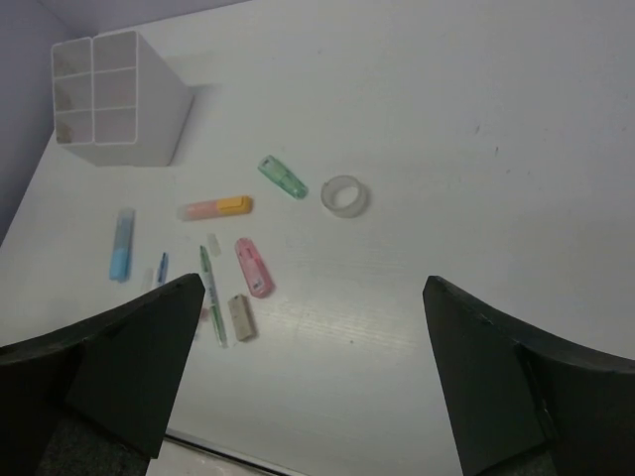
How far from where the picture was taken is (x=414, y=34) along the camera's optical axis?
1.751 ft

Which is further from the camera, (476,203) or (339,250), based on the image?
(339,250)

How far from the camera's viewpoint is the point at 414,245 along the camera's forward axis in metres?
0.43

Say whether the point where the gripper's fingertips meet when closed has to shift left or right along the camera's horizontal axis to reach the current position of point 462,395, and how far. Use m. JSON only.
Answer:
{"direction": "right", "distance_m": 0.044}

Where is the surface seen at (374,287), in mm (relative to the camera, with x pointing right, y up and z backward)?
(53, -57, -431)

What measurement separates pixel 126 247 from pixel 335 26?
1.516 feet

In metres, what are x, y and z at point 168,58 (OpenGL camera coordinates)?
(-0.296, 0.332, -0.724)

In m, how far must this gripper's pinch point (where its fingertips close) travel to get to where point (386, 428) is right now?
0.29

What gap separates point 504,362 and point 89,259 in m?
0.67

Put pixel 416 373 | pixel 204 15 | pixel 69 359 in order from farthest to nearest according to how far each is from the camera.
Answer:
pixel 204 15 > pixel 416 373 > pixel 69 359

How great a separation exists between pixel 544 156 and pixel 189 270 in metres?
0.46

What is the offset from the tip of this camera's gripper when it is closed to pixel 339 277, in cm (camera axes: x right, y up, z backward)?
(2.2, -2.9, -30.0)

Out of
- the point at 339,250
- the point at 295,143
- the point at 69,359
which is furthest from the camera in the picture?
the point at 295,143

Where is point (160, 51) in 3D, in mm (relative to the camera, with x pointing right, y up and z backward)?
(-319, 354, -741)

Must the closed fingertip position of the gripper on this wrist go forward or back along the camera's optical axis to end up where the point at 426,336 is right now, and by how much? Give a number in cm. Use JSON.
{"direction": "forward", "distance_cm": 24.5}

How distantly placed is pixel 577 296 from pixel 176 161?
56.6 cm

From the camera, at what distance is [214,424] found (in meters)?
0.44

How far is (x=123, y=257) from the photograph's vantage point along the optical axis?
22.41 inches

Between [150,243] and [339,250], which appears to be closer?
[339,250]

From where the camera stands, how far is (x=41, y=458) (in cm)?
7.0

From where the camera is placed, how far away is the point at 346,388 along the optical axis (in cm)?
40.5

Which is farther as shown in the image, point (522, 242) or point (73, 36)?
point (73, 36)

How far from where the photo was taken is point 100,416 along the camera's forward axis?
85 millimetres

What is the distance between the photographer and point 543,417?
68 millimetres

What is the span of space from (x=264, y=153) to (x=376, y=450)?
39.7cm

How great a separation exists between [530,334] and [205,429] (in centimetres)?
45.0

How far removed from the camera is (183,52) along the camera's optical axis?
28.05 inches
